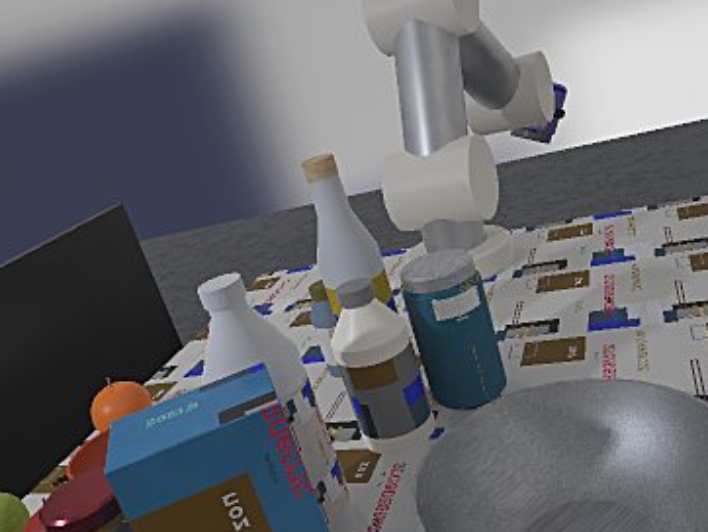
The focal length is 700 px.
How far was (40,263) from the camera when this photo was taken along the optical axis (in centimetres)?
104.2

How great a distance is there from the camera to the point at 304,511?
1.303 feet

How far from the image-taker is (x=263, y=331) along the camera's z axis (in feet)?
1.53

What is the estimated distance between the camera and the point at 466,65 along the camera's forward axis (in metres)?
0.96

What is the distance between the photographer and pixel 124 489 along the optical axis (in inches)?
14.41

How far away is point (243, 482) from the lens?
383 mm

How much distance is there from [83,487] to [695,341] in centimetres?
50.2

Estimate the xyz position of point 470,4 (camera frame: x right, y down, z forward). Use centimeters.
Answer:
(14.5, -32.4, 88.5)

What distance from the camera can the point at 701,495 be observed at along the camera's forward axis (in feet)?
1.34

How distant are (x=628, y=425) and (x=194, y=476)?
0.934 feet

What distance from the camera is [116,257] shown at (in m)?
1.19

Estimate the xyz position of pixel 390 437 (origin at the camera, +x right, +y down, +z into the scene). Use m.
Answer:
(0.030, 0.141, 0.572)

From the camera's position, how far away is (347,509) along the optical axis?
0.51 metres

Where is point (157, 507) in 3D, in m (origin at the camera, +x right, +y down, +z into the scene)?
(-0.106, 0.130, 0.373)
